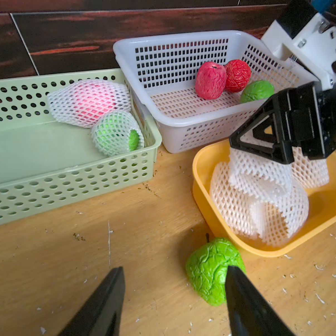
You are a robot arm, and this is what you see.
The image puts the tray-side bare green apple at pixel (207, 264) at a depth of 193 millimeters.
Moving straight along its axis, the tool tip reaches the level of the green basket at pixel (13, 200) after 122 millimeters.
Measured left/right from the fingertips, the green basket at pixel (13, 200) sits 189 millimeters left.
